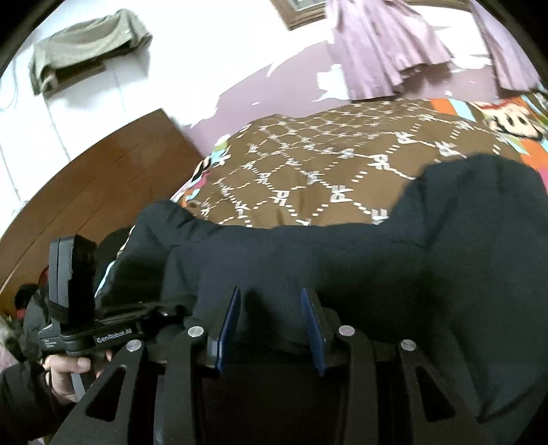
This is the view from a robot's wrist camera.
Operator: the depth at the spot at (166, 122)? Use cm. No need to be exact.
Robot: Approximately 101 centimeters
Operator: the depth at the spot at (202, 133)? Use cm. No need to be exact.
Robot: Approximately 114 centimeters
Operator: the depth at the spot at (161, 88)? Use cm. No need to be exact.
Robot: Approximately 95 centimeters
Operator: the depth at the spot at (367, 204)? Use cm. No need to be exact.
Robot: Approximately 23 centimeters
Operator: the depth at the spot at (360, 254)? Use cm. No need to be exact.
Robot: Approximately 13 centimeters
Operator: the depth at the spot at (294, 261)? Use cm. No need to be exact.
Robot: Approximately 14 centimeters
